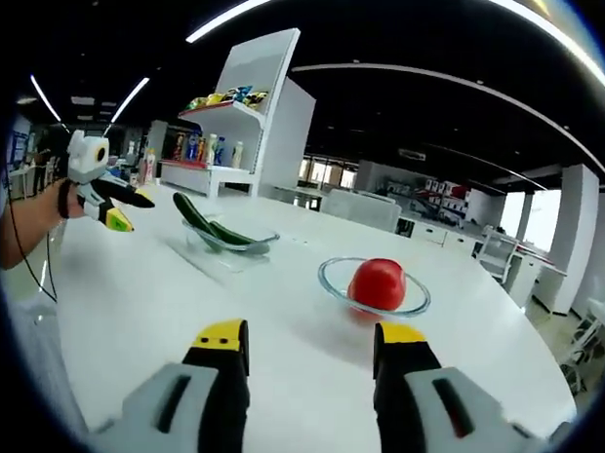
| depth reading for the tomato at <378, 283> | 207 millimeters |
| point <295, 88> distance from viewpoint | 2829 millimeters |
| point-to-point distance the dish at <225, 245>–the tomato at <378, 283> | 235 millimeters |
| point <295, 88> / point <167, 265> distance | 3441 millimeters |
| the dish at <225, 245> depth | 317 millimeters |
| distance from camera to point <331, 207> | 1245 millimeters |
